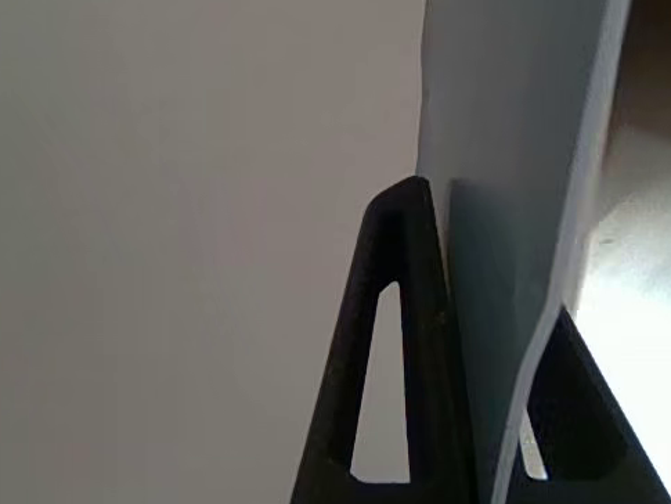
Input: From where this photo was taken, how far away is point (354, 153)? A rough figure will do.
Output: 34 cm.
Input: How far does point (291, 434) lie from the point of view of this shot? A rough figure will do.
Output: 42 cm.
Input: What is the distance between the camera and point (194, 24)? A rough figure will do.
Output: 27 cm.
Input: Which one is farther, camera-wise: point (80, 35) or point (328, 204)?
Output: Point (328, 204).
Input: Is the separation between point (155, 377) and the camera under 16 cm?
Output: No.
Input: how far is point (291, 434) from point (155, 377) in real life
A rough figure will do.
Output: 9 cm.
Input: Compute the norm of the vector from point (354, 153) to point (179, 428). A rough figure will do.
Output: 13 cm.
